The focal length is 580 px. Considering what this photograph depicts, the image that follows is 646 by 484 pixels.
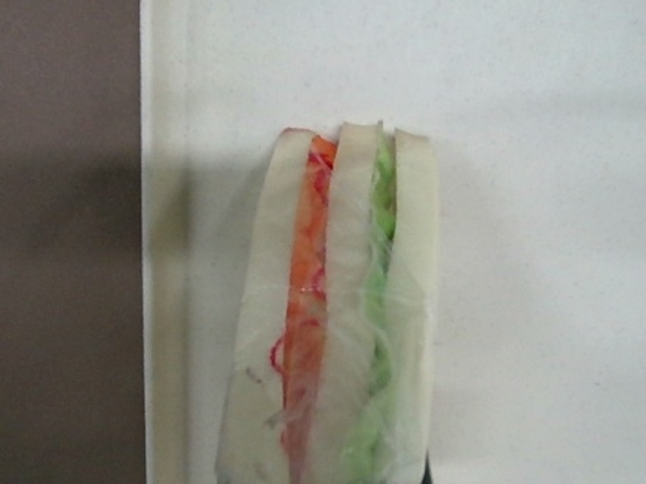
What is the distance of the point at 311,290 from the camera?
0.129 meters

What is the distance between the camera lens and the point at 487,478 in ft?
0.701

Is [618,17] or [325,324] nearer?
[325,324]

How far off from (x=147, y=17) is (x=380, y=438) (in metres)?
0.142

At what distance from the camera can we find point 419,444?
111 mm

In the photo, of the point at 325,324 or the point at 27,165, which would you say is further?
the point at 27,165

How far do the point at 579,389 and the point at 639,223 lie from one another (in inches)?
2.56

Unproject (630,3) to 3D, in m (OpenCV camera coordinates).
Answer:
(0.097, -0.075, 0.179)

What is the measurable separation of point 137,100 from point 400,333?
12.3 cm

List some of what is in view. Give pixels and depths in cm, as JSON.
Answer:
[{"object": "tray", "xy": [615, 221], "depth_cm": 19.2}, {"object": "sandwich", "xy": [330, 371], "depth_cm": 11.5}]

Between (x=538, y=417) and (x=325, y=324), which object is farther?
(x=538, y=417)

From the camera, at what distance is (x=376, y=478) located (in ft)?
0.342

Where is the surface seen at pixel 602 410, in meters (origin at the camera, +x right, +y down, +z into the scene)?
(0.107, 0.064, 0.206)

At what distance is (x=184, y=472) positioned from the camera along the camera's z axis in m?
0.215

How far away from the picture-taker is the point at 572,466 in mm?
211

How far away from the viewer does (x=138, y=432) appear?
0.714 feet

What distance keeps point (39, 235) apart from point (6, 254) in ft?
0.044

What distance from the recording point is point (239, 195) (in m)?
0.193
